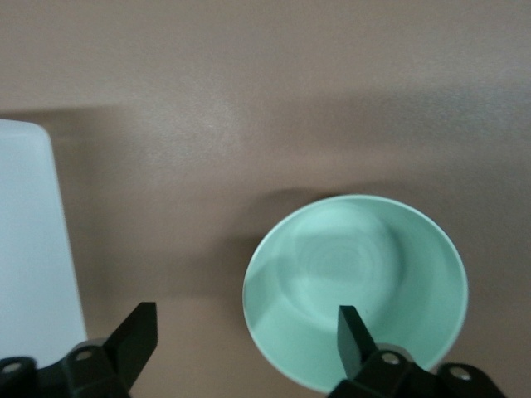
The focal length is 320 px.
lateral move to align with the bowl @ (366, 252) - right: 3 in
forward end effector travel left to the bowl @ (366, 252) - 2 in
Wrist-cam up/down from the tool axis toward the bowl @ (366, 252) - up
